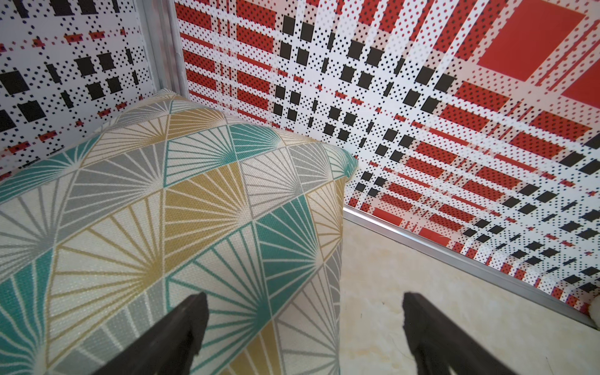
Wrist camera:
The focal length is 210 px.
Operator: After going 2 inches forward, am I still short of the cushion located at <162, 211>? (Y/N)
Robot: Y
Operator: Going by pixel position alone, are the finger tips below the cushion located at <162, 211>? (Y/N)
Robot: Y
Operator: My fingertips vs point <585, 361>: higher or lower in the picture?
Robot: higher
